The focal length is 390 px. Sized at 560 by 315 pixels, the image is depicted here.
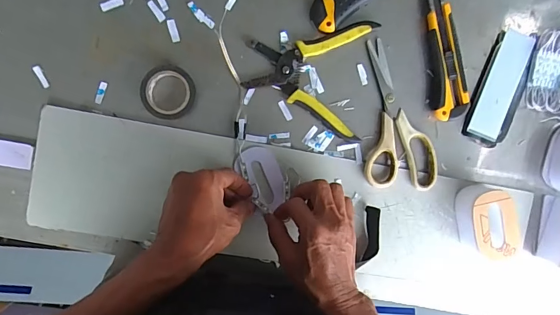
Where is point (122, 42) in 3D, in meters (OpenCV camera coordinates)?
(-0.180, -0.132, 0.447)

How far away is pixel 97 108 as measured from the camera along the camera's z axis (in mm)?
449

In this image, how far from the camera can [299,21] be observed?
46.1cm

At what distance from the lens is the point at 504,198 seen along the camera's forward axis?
455mm

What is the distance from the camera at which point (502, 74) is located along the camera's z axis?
481mm

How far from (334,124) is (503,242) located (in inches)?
9.60

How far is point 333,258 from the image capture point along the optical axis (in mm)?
393

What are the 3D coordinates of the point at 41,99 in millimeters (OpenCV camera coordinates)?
(-269, -65, 439)

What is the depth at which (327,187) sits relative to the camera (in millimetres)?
426

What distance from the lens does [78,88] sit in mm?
446

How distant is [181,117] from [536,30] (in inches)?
17.78

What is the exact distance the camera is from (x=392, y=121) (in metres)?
0.473

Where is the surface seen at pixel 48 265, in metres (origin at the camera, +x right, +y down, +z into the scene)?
(-0.694, 0.323, 1.170)

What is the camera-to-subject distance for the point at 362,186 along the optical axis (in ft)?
1.590

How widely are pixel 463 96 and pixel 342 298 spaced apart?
10.95 inches

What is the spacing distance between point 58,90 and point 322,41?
0.309 meters

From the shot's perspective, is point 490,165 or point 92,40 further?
point 490,165

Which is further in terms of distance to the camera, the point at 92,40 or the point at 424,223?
the point at 424,223

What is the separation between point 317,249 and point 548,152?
34.4cm

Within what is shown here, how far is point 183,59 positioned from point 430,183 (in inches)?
13.08
